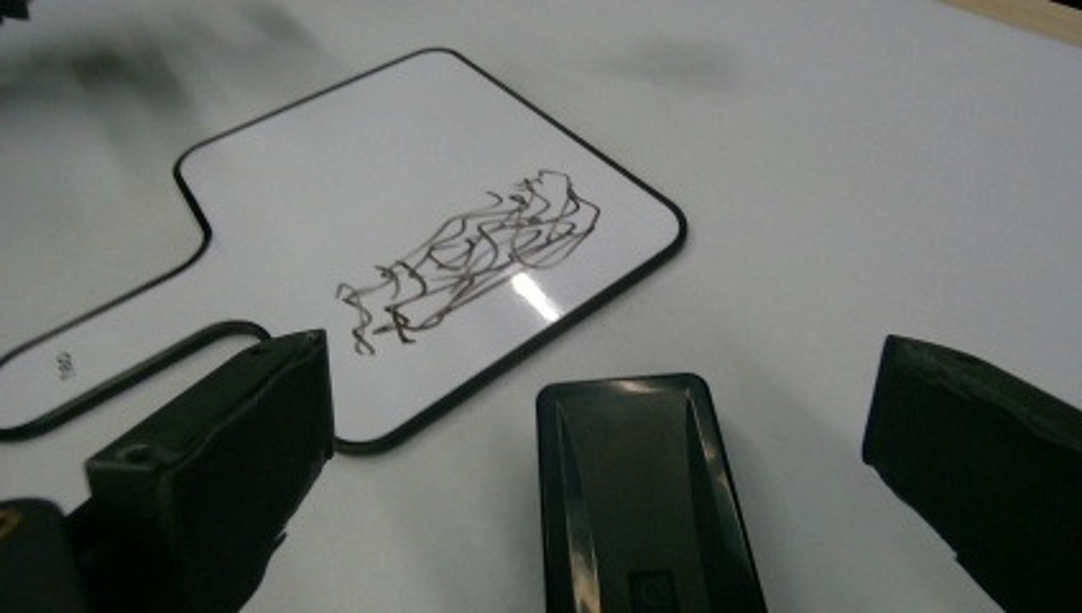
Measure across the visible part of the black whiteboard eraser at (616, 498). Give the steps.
True size ≈ 4.8 cm
Edges: (541, 503), (732, 492)
Apparent size = √((732 − 541)² + (503 − 492)²) = 191 px
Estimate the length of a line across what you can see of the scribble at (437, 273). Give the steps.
True size ≈ 10.3 cm
Edges: (358, 316), (581, 197)
Apparent size = √((581 − 358)² + (316 − 197)²) = 253 px
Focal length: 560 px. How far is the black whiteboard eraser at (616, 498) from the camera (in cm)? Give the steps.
Distance from the camera = focal length × true size ÷ apparent size = 560 × 4.8 ÷ 191 = 14.1 cm
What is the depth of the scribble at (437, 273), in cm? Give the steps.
Distance from the camera = focal length × true size ÷ apparent size = 560 × 10.3 ÷ 253 = 22.8 cm
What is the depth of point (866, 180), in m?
0.24
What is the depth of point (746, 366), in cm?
18.7
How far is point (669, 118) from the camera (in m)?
0.27
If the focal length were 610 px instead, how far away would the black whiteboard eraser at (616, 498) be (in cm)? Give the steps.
Distance from the camera = focal length × true size ÷ apparent size = 610 × 4.8 ÷ 191 = 15.3 cm
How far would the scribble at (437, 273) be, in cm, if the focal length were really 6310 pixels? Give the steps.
Distance from the camera = focal length × true size ÷ apparent size = 6310 × 10.3 ÷ 253 = 256.9 cm
